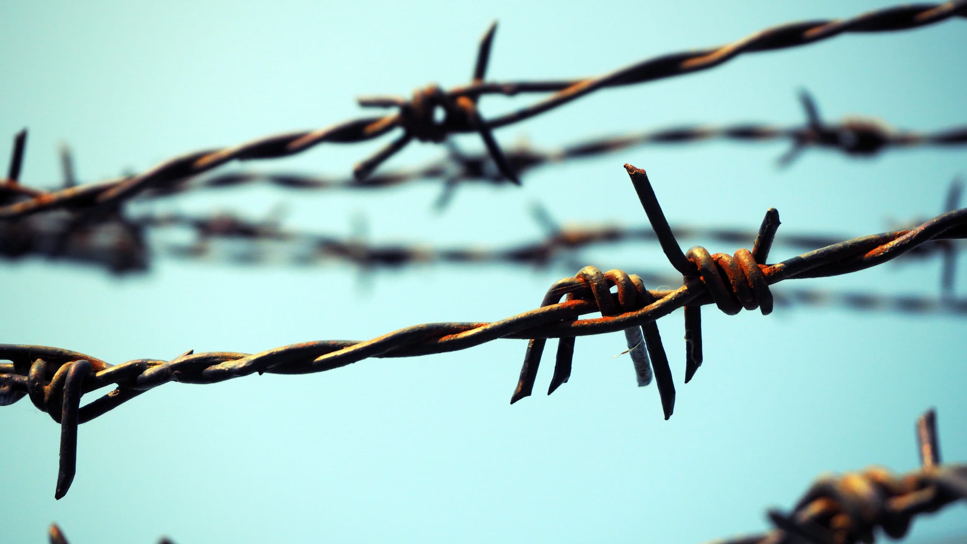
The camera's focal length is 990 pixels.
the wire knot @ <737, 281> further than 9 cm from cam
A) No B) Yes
B) Yes
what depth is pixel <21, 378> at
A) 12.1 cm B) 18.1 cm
B) 18.1 cm
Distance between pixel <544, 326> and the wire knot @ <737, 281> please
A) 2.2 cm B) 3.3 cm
B) 3.3 cm
